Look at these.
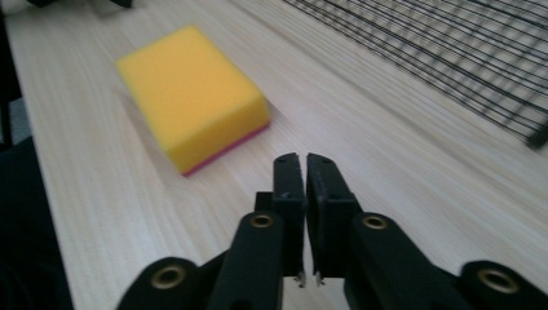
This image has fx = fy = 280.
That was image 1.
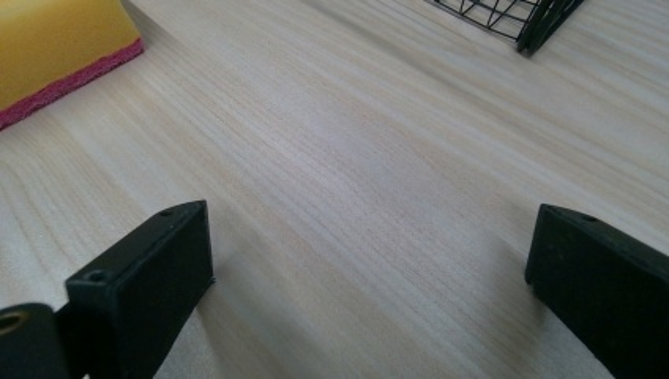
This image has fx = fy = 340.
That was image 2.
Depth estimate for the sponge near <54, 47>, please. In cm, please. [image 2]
11.7 centimetres
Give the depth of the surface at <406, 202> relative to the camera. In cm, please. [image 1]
15.3 centimetres
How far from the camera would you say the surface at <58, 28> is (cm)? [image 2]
11.5 centimetres
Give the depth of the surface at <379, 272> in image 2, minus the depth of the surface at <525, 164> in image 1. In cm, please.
-5.6 centimetres
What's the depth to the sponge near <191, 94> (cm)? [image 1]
18.0 centimetres
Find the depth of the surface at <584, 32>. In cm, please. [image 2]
14.4 centimetres
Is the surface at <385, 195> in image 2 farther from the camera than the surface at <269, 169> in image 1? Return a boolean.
false
